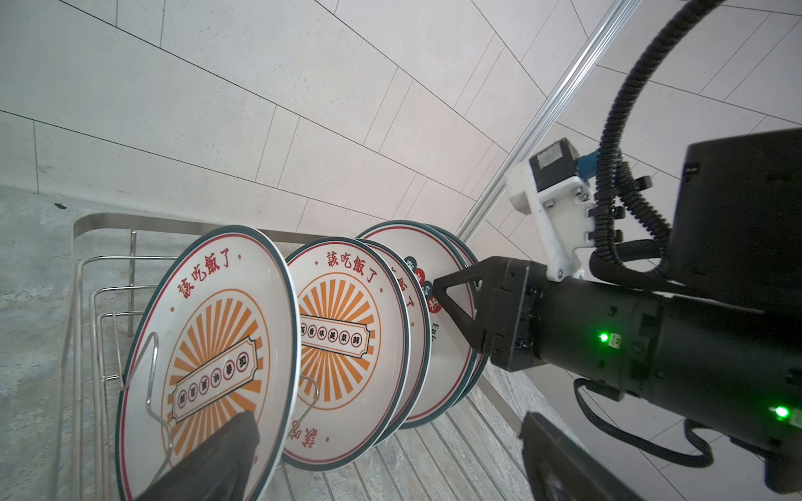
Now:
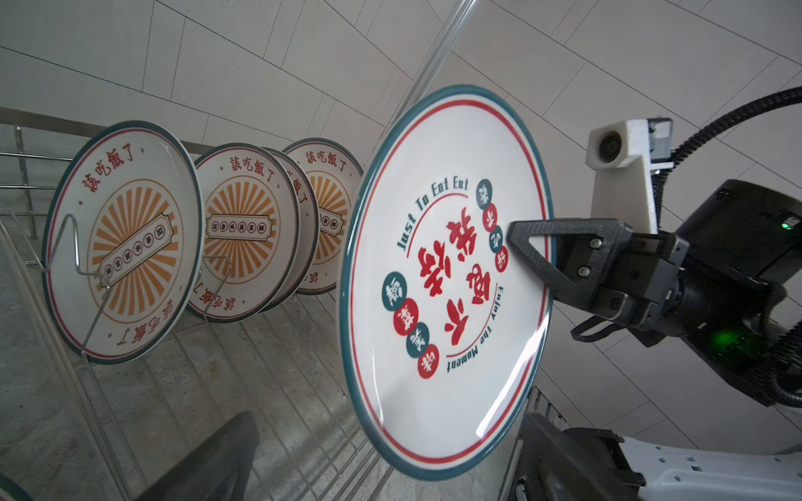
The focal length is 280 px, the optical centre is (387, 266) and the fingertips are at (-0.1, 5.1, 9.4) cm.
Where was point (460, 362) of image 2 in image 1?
out of view
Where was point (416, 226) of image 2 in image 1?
out of view
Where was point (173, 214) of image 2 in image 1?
[260, 341]
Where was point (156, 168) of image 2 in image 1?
[250, 278]
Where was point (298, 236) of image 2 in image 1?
[407, 360]
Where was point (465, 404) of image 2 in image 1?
out of view
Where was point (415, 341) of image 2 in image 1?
out of view
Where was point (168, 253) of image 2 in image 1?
[247, 394]
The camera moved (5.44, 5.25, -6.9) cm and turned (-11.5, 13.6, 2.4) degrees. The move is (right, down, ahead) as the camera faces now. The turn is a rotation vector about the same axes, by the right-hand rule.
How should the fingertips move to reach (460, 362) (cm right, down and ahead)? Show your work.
Same point in image 1: out of view, so can't triangulate
Depth by eye ≈ 17.9 cm
Right of the camera ≈ 4.7 cm
Down from the camera ≈ 5.7 cm
Offset = (right, down, depth) - fingertips = (4.7, 5.7, 17.9) - (-0.1, 5.1, 9.4) = (4.8, 0.6, 8.5) cm
Would the fingertips close on that exact spot? no
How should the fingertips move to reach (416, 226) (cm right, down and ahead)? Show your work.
Same point in image 1: out of view, so can't triangulate
Depth by eye ≈ 14.5 cm
Right of the camera ≈ 1.5 cm
Down from the camera ≈ -1.9 cm
Offset = (right, down, depth) - fingertips = (1.5, -1.9, 14.5) - (-0.1, 5.1, 9.4) = (1.6, -7.0, 5.1) cm
Would the fingertips close on that exact spot? no
